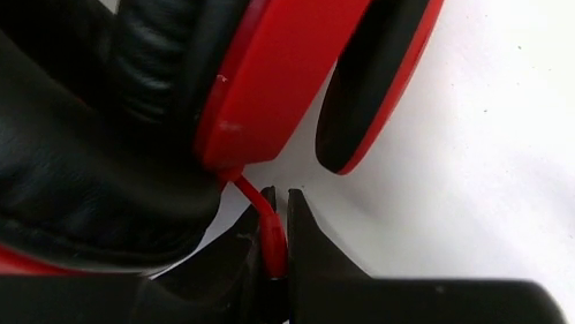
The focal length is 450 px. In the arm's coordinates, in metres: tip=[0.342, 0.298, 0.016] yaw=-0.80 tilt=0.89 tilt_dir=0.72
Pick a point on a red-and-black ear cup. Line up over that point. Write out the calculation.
Red-and-black ear cup: at (27, 162)
Spot straight below the gripper: (281, 197)
Error right in the image ≈ -0.038 m
Error up in the image ≈ 0.015 m
Image right, in the arm's axes = (cos(yaw), sin(yaw)) = (cos(-0.80), sin(-0.80)) = (0.697, -0.717)
Image up, in the arm's axes = (-sin(yaw), cos(yaw)) = (0.717, 0.697)
Move = error right · image right + error up · image up = -0.038 · (0.697, -0.717) + 0.015 · (0.717, 0.697) = (-0.016, 0.038) m
New position = tip + move = (0.342, 0.298) + (-0.016, 0.038) = (0.326, 0.336) m
Length of the move = √((-0.016)² + 0.038²) = 0.041 m
Already lined up (within 0.02 m)? 0.041 ≥ 0.02, so no
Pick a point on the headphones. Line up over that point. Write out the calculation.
Headphones: at (80, 123)
Spot straight below the gripper: (281, 197)
Error right in the image ≈ -0.034 m
Error up in the image ≈ 0.021 m
Image right, in the arm's axes = (cos(yaw), sin(yaw)) = (cos(-0.80), sin(-0.80)) = (0.697, -0.717)
Image up, in the arm's axes = (-sin(yaw), cos(yaw)) = (0.717, 0.697)
Move = error right · image right + error up · image up = -0.034 · (0.697, -0.717) + 0.021 · (0.717, 0.697) = (-0.009, 0.039) m
New position = tip + move = (0.342, 0.298) + (-0.009, 0.039) = (0.333, 0.337) m
Length of the move = √((-0.009)² + 0.039²) = 0.040 m
Already lined up (within 0.02 m)? 0.040 ≥ 0.02, so no
